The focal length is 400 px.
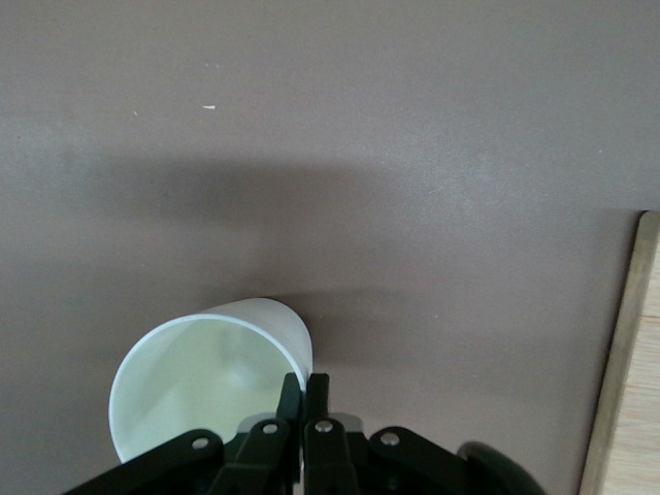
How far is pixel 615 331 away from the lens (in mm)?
212

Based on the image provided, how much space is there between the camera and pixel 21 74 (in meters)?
0.20

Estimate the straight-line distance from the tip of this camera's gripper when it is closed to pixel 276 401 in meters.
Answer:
0.07

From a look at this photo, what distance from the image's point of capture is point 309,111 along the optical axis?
20.3 centimetres

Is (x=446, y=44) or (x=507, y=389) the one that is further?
(x=507, y=389)

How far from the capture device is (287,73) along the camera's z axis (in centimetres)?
20.0

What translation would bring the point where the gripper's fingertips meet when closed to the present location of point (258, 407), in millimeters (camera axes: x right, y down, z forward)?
(-29, 25, 49)

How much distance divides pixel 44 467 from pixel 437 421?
0.775ft

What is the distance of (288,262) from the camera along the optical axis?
215 mm

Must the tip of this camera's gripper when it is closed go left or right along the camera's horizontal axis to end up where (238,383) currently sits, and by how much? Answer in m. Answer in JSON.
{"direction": "left", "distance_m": 0.041}

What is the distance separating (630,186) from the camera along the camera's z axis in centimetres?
20.3

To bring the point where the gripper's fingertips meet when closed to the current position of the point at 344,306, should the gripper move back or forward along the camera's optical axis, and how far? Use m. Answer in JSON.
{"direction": "forward", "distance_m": 0.054}

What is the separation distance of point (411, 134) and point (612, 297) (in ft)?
0.45

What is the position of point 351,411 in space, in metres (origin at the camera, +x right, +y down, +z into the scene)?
(0.011, 0.093, 0.227)

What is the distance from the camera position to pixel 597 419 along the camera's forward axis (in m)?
0.22

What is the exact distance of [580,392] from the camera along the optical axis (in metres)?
0.22

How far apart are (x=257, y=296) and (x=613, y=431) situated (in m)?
0.20

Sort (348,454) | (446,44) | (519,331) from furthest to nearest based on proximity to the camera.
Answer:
(519,331) → (446,44) → (348,454)

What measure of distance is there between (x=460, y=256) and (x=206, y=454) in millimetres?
155

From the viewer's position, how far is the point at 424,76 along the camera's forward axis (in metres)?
0.20

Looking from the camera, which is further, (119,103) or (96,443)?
(96,443)

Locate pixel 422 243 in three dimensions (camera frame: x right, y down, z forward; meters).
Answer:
(0.047, -0.003, 0.211)

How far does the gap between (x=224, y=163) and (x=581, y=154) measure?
18.3 cm

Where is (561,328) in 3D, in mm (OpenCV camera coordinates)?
(124, 43, 215)

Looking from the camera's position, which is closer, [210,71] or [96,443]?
[210,71]

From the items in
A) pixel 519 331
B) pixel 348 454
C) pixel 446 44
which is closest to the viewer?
pixel 348 454

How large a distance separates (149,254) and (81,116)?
0.261 ft
